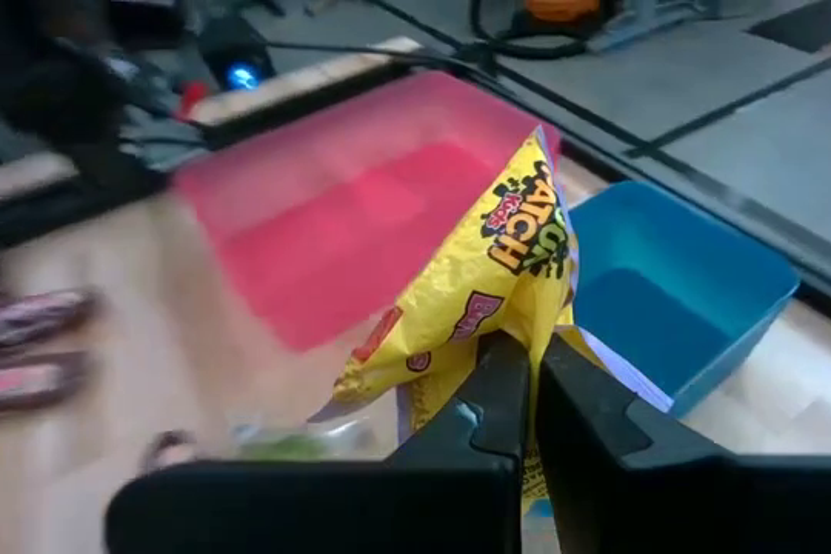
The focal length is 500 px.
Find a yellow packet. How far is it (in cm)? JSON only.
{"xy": [494, 283], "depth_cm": 9.6}
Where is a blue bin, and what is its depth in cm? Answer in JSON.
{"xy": [685, 287], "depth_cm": 33.1}
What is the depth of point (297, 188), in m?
0.47
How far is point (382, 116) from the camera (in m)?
0.48
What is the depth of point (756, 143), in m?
1.96
